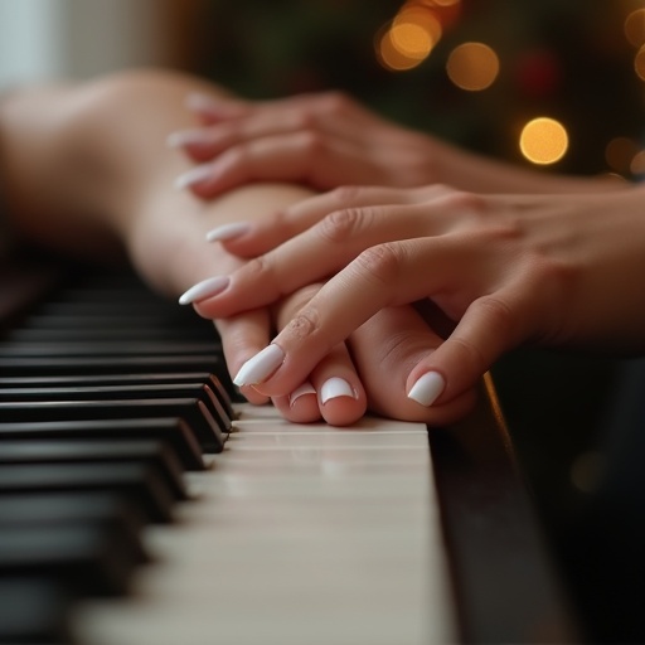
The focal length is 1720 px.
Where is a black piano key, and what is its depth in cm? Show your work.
Pixel: (101, 331)
Opposite edges: (10, 331), (214, 334)
Apparent size = sqrt((214 - 10)^2 + (334 - 331)^2) = 204 px
Real size: about 9.0 cm
Distance from the camera = focal length * real size / apparent size = 1720 * 9.0 / 204 = 75.9 cm
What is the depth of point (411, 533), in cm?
50.5
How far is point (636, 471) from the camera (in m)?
0.967
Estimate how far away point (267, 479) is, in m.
0.552
